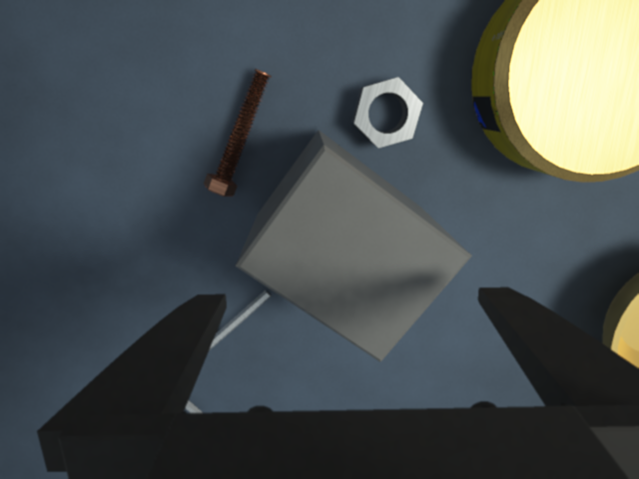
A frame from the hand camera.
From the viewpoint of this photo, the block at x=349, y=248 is 15.3 centimetres away.
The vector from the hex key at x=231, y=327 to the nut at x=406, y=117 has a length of 13.0 centimetres.
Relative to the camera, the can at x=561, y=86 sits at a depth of 17.9 centimetres.
